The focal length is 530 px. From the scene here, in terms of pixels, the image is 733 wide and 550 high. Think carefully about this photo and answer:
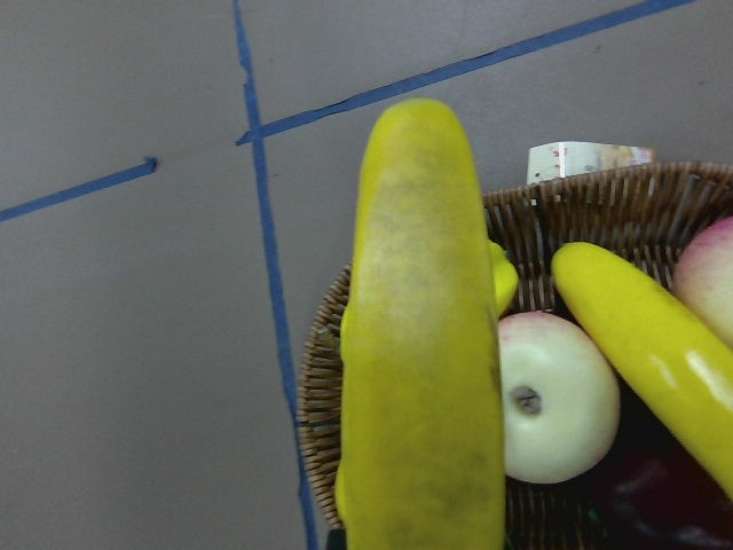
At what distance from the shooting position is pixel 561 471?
227 millimetres

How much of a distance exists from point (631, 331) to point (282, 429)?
0.222 m

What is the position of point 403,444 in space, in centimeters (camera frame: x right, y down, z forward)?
(0.6, 2.8, 8.5)

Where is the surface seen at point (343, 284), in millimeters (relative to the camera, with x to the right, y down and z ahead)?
(-14, 7, 307)

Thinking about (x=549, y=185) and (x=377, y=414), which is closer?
(x=377, y=414)

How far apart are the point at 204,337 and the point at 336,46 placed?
0.232 m

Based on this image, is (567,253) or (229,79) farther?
(229,79)

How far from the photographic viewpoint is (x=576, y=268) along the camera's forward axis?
25.4 centimetres

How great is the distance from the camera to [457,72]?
360mm

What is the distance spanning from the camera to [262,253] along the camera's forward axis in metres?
0.374

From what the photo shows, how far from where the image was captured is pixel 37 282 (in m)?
0.426

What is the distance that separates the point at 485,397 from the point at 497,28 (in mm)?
336

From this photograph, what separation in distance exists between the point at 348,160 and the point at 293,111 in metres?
0.061

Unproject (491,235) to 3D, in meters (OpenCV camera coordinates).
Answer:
(0.070, -0.021, 0.300)

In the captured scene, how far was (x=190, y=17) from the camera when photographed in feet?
1.427

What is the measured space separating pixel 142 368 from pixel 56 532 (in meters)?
0.132

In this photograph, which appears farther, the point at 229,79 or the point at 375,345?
the point at 229,79

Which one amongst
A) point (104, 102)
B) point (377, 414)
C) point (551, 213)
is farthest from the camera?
point (104, 102)

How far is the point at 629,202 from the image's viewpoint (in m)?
0.282

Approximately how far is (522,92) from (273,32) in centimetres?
19.7

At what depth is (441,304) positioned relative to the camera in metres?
0.091

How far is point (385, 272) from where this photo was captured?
0.096 meters

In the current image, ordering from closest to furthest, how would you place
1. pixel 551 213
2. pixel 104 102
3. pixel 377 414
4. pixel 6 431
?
pixel 377 414 < pixel 551 213 < pixel 6 431 < pixel 104 102
